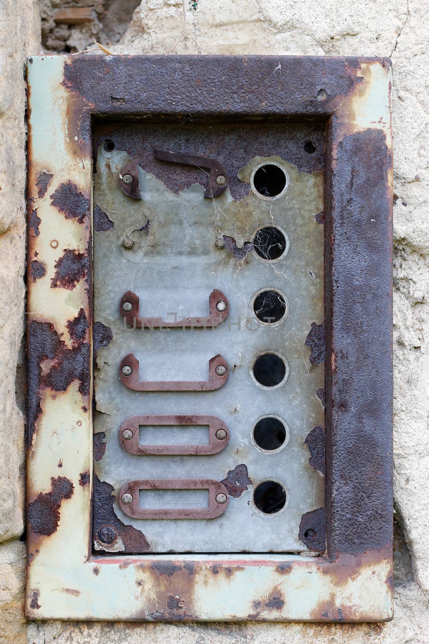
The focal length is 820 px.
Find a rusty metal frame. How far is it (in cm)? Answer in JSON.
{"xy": [347, 341], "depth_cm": 43.7}
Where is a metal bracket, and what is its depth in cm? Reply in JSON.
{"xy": [179, 512], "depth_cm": 44.8}
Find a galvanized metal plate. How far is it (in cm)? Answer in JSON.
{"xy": [187, 353], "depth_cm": 45.5}
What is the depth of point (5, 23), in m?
0.403
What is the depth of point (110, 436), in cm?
45.3
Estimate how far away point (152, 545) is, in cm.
44.9
